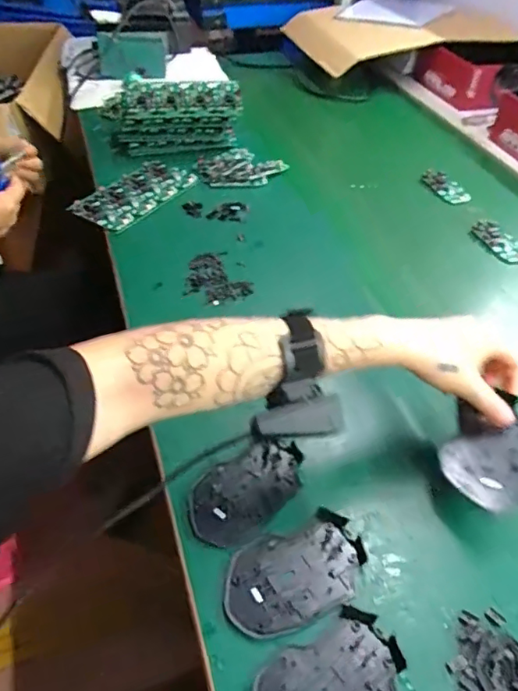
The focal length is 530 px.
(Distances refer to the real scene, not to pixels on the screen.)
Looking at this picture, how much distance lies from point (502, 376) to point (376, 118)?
748 millimetres

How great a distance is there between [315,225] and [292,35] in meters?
0.878

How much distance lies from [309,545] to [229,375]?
0.170m

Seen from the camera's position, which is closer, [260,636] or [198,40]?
[260,636]

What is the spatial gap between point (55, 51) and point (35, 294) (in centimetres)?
67.0

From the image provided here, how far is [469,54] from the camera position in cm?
112.7

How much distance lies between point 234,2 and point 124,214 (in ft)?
3.146

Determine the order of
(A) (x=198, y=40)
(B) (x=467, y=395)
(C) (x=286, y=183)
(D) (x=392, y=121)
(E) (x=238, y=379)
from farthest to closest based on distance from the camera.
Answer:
(A) (x=198, y=40), (D) (x=392, y=121), (C) (x=286, y=183), (B) (x=467, y=395), (E) (x=238, y=379)

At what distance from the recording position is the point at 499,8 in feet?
4.083

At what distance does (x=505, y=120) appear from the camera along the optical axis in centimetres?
98.3

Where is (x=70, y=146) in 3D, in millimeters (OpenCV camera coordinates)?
(-405, -428, 1138)

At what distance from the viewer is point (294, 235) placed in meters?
0.742

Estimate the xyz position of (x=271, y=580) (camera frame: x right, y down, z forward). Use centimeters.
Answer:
(1.0, 18.7, 42.1)

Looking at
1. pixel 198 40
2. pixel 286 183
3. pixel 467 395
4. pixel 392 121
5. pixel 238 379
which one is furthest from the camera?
pixel 198 40

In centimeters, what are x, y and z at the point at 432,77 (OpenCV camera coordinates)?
(38.1, -58.7, 115.5)

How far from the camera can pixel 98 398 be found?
0.339 metres

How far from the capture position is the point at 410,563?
0.438 meters

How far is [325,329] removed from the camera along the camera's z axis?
419mm

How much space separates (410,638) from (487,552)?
105mm

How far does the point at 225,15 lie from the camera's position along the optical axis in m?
1.444

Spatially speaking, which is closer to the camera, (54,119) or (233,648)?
(233,648)

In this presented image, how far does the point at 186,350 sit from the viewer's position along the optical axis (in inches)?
14.49

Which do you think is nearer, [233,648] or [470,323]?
[233,648]
